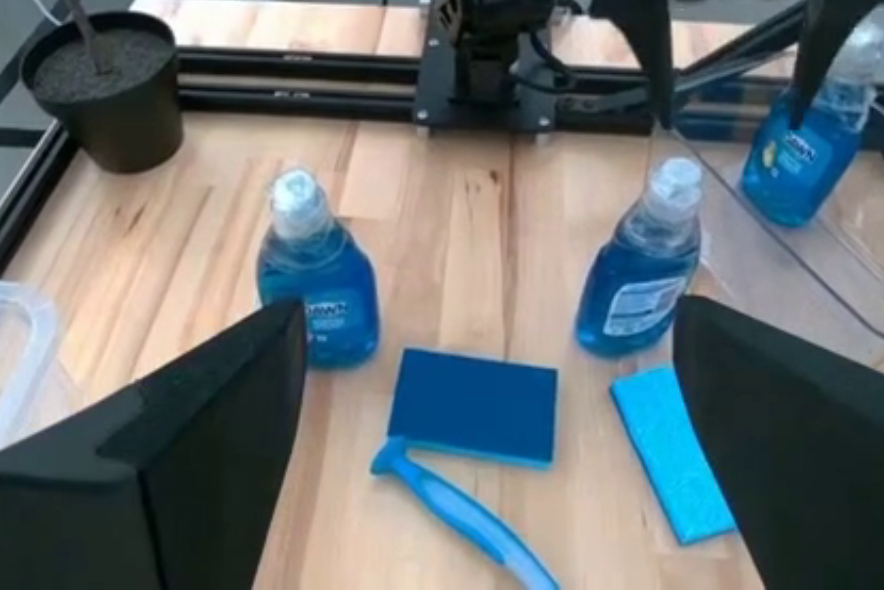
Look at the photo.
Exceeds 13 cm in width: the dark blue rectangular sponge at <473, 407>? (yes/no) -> no
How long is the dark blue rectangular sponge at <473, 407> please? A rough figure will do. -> 10 cm
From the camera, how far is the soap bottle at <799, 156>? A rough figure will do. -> 51 cm
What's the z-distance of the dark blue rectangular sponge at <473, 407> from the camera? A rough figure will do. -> 44 cm
